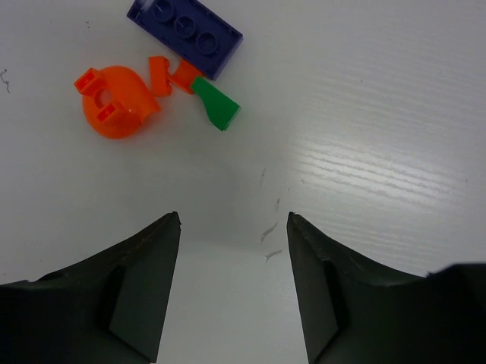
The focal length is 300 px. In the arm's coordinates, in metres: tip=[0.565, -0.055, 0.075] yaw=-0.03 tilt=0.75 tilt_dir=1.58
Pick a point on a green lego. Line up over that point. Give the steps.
Green lego: pixel (222, 109)
Where the gripper would land: (238, 198)
Gap right in the picture ≈ -0.009 m
Gap up in the picture ≈ 0.059 m
Picture right, in the arm's axes = (cos(yaw), sin(yaw)) = (cos(-0.03), sin(-0.03)) = (1.000, -0.030)
Picture up, in the arm's axes = (-sin(yaw), cos(yaw)) = (0.030, 1.000)
Move = gap right * picture right + gap up * picture up = -0.009 * (1.000, -0.030) + 0.059 * (0.030, 1.000) = (-0.007, 0.059) m
Target = tip + move = (0.565, -0.055) + (-0.007, 0.059) = (0.558, 0.004) m
Distance to move = sqrt((-0.007)^2 + 0.059^2) = 0.059 m
Lined up before moving (within 0.02 m)? 0.059 >= 0.02, so no
